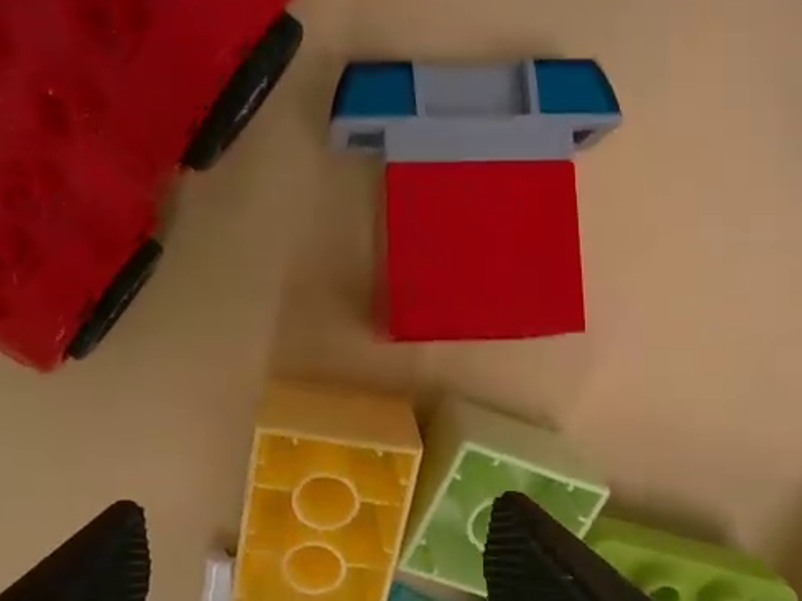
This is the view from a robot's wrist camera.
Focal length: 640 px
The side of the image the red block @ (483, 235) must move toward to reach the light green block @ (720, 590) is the right.
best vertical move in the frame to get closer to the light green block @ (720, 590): down
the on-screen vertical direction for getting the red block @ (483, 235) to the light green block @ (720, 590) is down
